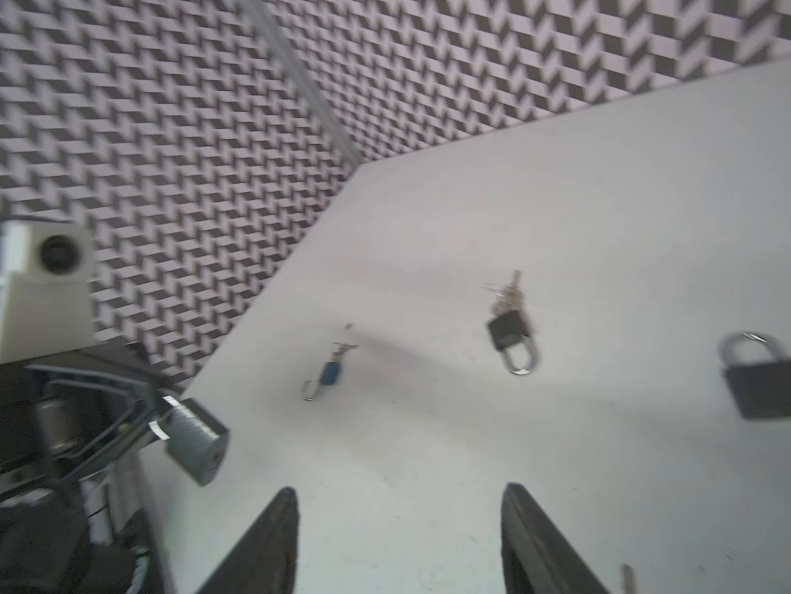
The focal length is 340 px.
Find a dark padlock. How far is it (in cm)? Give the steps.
Position in the image: (772, 390)
Edges: (747, 332), (785, 416)
Size in the image = √((785 - 747)² + (416 - 332)²) = 92 px
Real size ≈ 5.2 cm
Distance = focal length × real size / size in the image = 340 × 5.2 / 92 = 19.2 cm
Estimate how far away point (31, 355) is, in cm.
19.7
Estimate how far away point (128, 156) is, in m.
0.591
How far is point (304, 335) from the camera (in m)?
0.506
